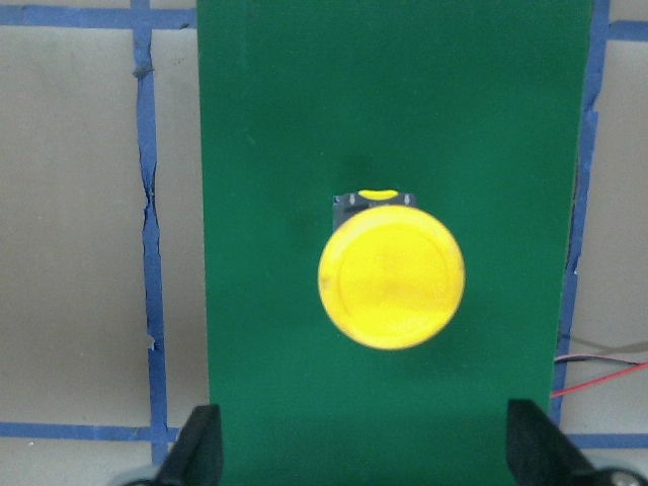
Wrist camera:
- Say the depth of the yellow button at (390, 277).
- 0.148 metres
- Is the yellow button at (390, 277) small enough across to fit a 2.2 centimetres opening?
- no
